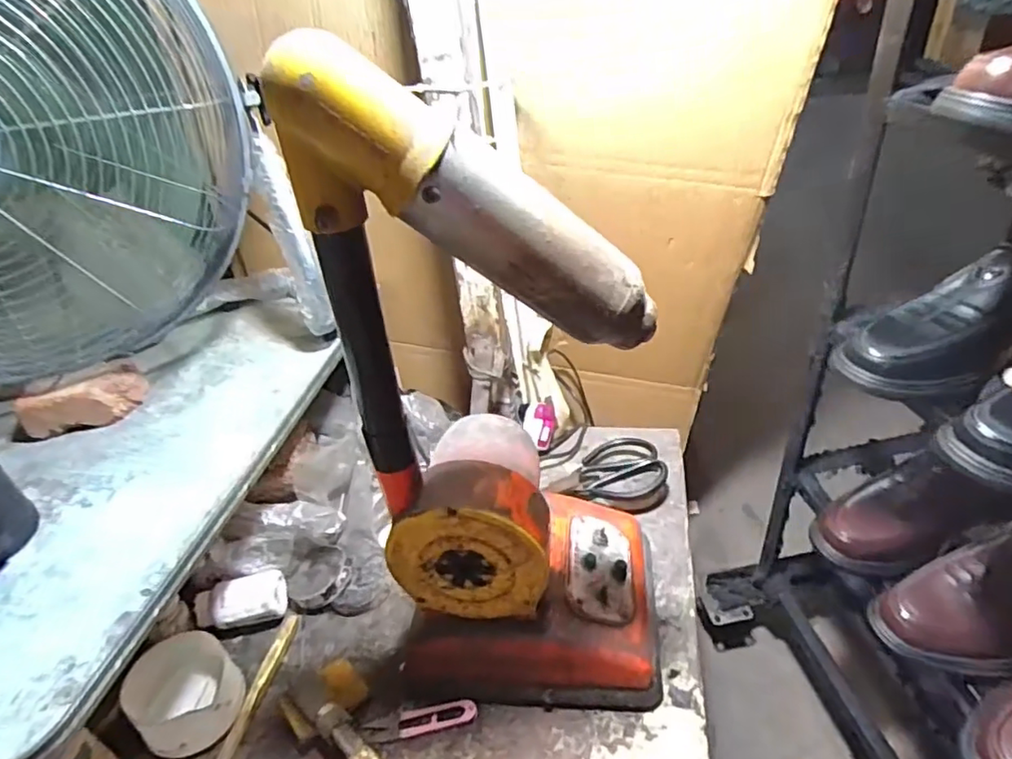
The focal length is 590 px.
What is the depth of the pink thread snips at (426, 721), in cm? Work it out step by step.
Endpoints: (363, 734), (477, 707)
Actual span ≈ 10.8 cm
Span in the image = √((477 − 363)² + (734 − 707)²) = 117 px
Depth = focal length × actual span / span in the image = 590 × 10.8 / 117 = 54.5 cm
